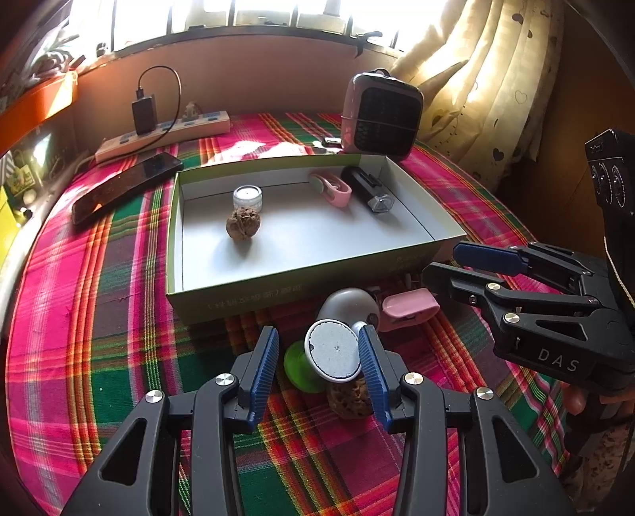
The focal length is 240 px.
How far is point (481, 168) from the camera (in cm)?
72.2
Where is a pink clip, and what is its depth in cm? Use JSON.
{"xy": [331, 189], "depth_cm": 23.4}
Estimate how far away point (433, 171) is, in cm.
37.1
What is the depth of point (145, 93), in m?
0.324
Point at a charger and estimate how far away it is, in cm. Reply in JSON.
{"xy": [144, 115], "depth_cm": 27.0}
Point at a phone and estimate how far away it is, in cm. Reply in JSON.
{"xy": [127, 187], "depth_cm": 21.3}
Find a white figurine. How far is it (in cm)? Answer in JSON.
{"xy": [349, 306], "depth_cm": 14.0}
